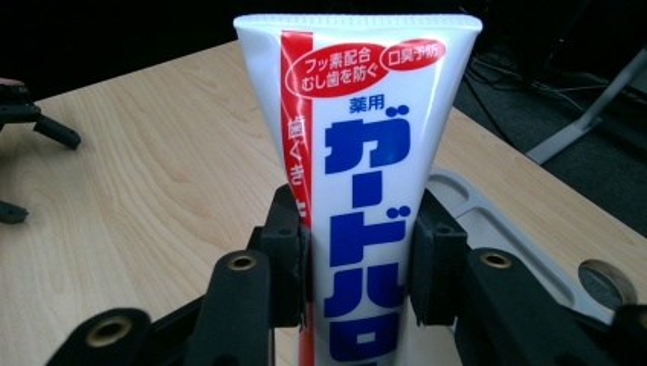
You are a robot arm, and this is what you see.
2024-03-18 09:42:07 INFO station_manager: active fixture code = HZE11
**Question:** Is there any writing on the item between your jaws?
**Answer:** Yes, there is Japanese writing on it.

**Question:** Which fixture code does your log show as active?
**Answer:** The active fixture code in the log is HZE11.

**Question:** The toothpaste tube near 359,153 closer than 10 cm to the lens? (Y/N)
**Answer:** Y.

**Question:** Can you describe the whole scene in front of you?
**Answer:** My black gripper jaws are on either side of a white tube with a red stripe and large blue Japanese lettering. Behind it is a light wood-look table with a grey tray and a round hole in its surface. The background is dark, with some cables and a pale metal leg on the right.

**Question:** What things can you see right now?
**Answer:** I can see a toothpaste tube, black gripper parts, a wood-look table, a grey tray, some cables and a pale metal leg.

